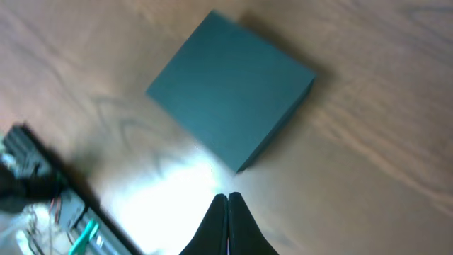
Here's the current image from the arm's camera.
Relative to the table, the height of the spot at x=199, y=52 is 8.8 cm.
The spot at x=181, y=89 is 8.9 cm above the table.
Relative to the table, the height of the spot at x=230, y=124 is 9.0 cm.
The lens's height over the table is 41.6 cm.
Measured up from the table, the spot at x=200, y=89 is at 9.0 cm.
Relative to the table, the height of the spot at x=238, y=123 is 9.0 cm.
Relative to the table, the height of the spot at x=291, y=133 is 0.0 cm.
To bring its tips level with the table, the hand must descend 32.0 cm.
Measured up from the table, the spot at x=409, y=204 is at 0.0 cm.
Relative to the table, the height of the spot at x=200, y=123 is 9.0 cm.
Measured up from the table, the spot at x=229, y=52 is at 8.7 cm.
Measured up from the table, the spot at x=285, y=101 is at 8.8 cm.
